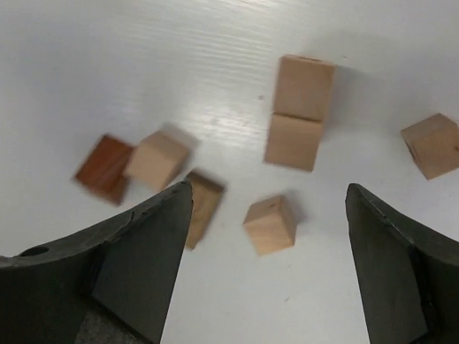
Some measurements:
In this image, the farther of the tan block at (x=305, y=79) and the tan cube at (x=158, y=158) from the gripper's fingertips is the tan cube.
Shifting the turned block at (x=435, y=141) onto where the tan block at (x=305, y=79) is means going, along the camera's axes, 84 mm to the left, 32 mm up and 32 mm back.
